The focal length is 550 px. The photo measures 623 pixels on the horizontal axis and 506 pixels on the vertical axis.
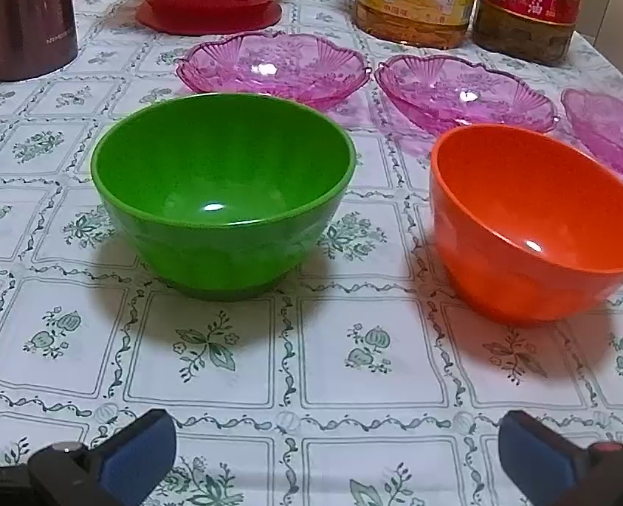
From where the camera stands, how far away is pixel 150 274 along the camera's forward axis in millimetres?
330

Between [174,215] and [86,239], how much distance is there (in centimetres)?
6.3

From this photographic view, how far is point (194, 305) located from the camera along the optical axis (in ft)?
1.028

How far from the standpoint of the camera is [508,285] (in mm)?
283

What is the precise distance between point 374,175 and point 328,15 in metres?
0.437

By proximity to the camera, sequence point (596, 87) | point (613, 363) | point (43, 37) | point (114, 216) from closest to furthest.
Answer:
point (114, 216) < point (613, 363) < point (43, 37) < point (596, 87)

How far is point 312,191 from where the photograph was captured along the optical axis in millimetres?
342

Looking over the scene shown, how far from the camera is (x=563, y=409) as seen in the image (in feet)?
0.895

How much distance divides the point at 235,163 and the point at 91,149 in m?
0.148

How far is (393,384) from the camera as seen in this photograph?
277 millimetres

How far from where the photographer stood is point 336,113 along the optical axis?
20.12 inches

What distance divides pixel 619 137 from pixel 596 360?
373 mm

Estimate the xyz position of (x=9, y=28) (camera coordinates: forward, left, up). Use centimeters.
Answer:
(50.4, 33.2, 24.9)

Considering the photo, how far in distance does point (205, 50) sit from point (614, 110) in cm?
46.9

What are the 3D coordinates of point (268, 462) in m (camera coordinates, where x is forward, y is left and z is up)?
(0.236, 0.020, -0.094)

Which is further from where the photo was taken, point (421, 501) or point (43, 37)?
point (43, 37)

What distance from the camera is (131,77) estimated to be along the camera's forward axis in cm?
54.4

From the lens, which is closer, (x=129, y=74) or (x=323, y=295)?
(x=323, y=295)

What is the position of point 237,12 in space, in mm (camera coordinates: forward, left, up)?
(648, 96, 304)

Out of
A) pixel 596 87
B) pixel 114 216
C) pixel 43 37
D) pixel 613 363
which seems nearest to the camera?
pixel 114 216

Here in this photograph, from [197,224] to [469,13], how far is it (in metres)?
0.639

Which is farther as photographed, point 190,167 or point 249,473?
point 190,167

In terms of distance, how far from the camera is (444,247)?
0.314 meters
